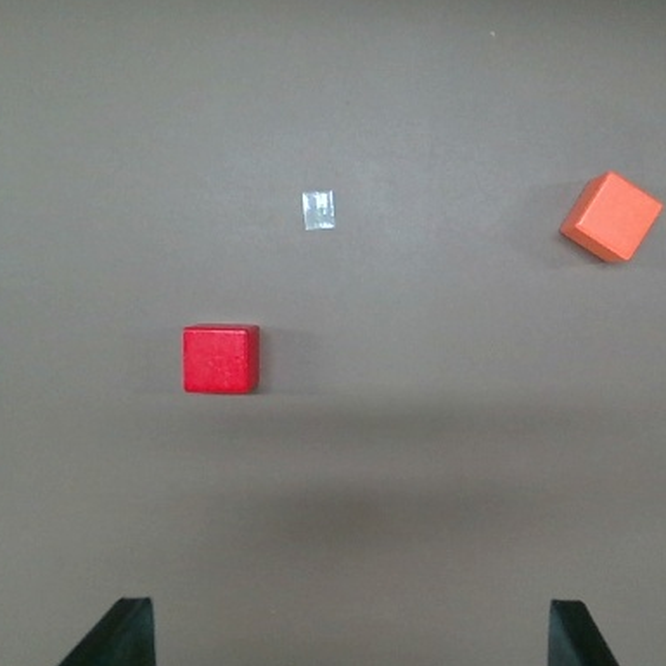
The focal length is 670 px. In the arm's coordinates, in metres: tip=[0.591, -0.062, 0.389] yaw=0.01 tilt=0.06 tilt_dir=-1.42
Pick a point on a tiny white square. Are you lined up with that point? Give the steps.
Tiny white square: pixel (315, 199)
Going straight down, the gripper lands at: (380, 369)
Error right in the picture ≈ -0.050 m
Error up in the picture ≈ 0.139 m
Picture right, in the arm's axes = (cos(yaw), sin(yaw)) = (cos(0.01), sin(0.01)) = (1.000, 0.010)
Picture up, in the arm's axes = (-sin(yaw), cos(yaw)) = (-0.010, 1.000)
Move = error right * picture right + error up * picture up = -0.050 * (1.000, 0.010) + 0.139 * (-0.010, 1.000) = (-0.051, 0.139) m
Target = tip + move = (0.591, -0.062) + (-0.051, 0.139) = (0.540, 0.077) m
Distance to move = sqrt((-0.051)^2 + 0.139^2) = 0.148 m
Lined up (within 0.02 m)? 0.148 >= 0.02, so no
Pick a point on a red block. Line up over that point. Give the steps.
Red block: pixel (220, 353)
Going straight down, the gripper lands at: (380, 369)
Error right in the picture ≈ -0.118 m
Error up in the picture ≈ 0.022 m
Picture right, in the arm's axes = (cos(yaw), sin(yaw)) = (cos(0.01), sin(0.01)) = (1.000, 0.010)
Picture up, in the arm's axes = (-sin(yaw), cos(yaw)) = (-0.010, 1.000)
Move = error right * picture right + error up * picture up = -0.118 * (1.000, 0.010) + 0.022 * (-0.010, 1.000) = (-0.118, 0.021) m
Target = tip + move = (0.591, -0.062) + (-0.118, 0.021) = (0.473, -0.041) m
Distance to move = sqrt((-0.118)^2 + 0.021^2) = 0.120 m
Lined up to begin with (within 0.02 m)? 0.120 >= 0.02, so no
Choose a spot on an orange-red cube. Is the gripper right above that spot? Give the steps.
Orange-red cube: pixel (611, 217)
Going straight down, the gripper lands at: (380, 369)
Error right in the picture ≈ 0.175 m
Error up in the picture ≈ 0.119 m
Picture right, in the arm's axes = (cos(yaw), sin(yaw)) = (cos(0.01), sin(0.01)) = (1.000, 0.010)
Picture up, in the arm's axes = (-sin(yaw), cos(yaw)) = (-0.010, 1.000)
Move = error right * picture right + error up * picture up = 0.175 * (1.000, 0.010) + 0.119 * (-0.010, 1.000) = (0.174, 0.121) m
Target = tip + move = (0.591, -0.062) + (0.174, 0.121) = (0.765, 0.059) m
Distance to move = sqrt(0.174^2 + 0.121^2) = 0.212 m
Lined up (within 0.02 m)? 0.212 >= 0.02, so no
